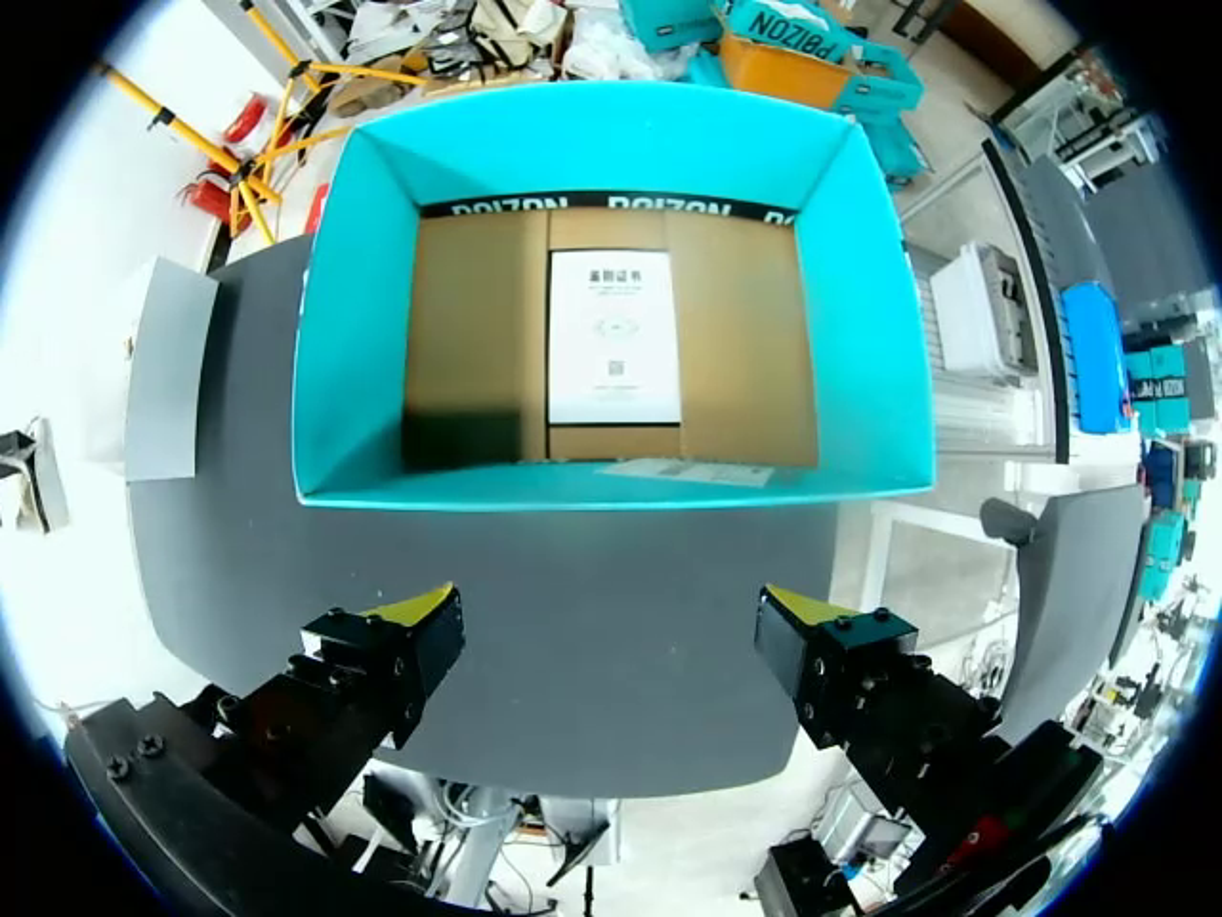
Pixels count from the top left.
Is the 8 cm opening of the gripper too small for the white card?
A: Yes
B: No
A
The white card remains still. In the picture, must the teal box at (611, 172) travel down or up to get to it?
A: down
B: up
A
